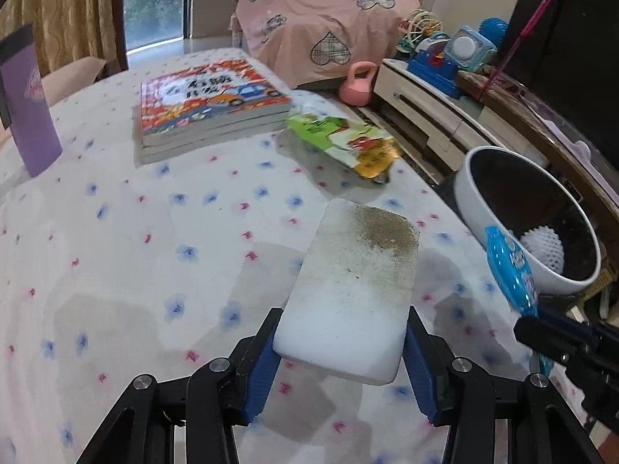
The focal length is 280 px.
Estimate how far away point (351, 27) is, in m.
1.038
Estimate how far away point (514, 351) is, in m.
0.164
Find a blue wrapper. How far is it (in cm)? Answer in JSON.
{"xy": [514, 272], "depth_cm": 13.6}
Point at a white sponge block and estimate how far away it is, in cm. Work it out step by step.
Location: (358, 281)
Opposite edges: (299, 272), (408, 309)
Size in the image = √((408 - 299)² + (309 - 272)²) = 115 px
Physical size ≈ 4.7 cm
Distance from the camera = focal length · physical size / size in the image = 280 · 4.7 / 115 = 11.4 cm
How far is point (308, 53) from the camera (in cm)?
108.0
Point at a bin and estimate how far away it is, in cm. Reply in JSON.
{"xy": [478, 205], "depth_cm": 21.8}
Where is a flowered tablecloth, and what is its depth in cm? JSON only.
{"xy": [130, 263], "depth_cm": 15.3}
